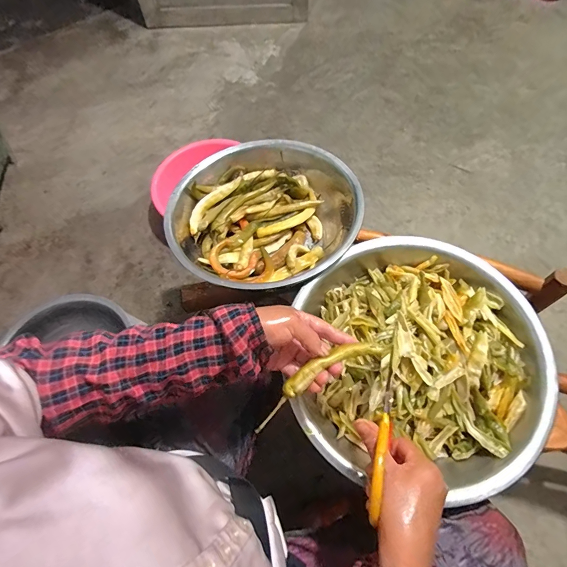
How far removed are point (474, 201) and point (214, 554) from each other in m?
1.273

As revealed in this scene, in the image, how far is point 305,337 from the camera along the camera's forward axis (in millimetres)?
387

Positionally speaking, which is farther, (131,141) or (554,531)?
(131,141)

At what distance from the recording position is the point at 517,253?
1.095 m

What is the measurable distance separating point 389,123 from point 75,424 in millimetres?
1444

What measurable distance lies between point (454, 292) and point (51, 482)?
0.526 m

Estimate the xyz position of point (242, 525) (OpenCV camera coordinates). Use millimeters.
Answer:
(-38, 226, 326)

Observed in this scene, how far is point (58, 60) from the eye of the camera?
157.7 centimetres

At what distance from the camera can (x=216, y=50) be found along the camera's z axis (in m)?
1.699

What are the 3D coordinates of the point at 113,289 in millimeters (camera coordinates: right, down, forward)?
(-529, 19, 1089)

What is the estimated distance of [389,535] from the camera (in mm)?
303

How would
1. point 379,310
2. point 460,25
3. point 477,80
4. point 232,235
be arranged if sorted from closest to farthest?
point 379,310 < point 232,235 < point 477,80 < point 460,25

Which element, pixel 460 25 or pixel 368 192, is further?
pixel 460 25

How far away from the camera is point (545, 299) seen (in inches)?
24.63

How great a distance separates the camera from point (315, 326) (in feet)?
1.362

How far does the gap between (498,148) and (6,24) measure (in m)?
2.500

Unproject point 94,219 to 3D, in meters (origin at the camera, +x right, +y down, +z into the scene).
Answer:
(-0.650, -0.219, 1.200)

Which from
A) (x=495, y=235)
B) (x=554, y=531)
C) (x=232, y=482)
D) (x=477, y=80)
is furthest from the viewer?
(x=477, y=80)

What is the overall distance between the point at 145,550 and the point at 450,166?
139.5 cm

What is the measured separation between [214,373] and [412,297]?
1.036ft

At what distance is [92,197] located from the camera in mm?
1248

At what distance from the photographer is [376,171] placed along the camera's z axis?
132.4cm

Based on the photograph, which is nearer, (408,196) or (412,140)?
(408,196)
